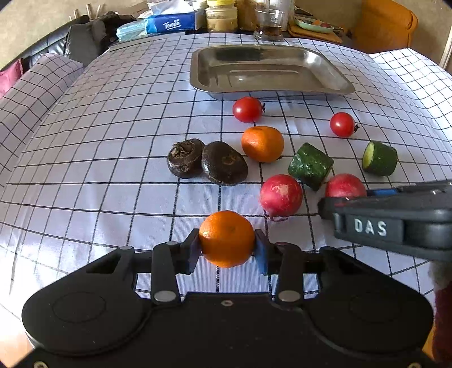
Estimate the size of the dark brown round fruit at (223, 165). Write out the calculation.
True span ≈ 4.4 cm
Edge pixels: (210, 143), (235, 184)
Span in the image = √((235 - 210)² + (184 - 143)²) = 48 px
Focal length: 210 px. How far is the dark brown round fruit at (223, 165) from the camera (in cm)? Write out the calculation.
Distance = focal length × true span / span in the image = 210 × 4.4 / 48 = 19.3 cm
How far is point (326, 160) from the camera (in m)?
0.180
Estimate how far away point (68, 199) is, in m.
0.196
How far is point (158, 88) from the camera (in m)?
0.315
